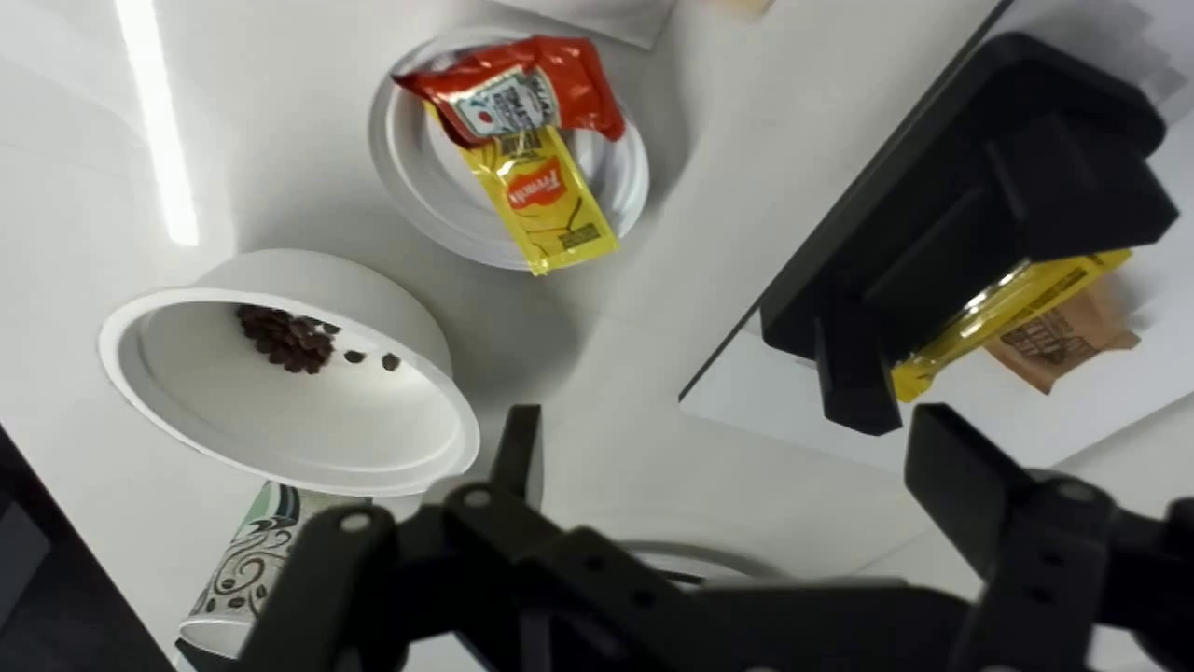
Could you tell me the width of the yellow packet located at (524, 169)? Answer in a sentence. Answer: The estimated width of the yellow packet located at (524, 169) is 3 cm.
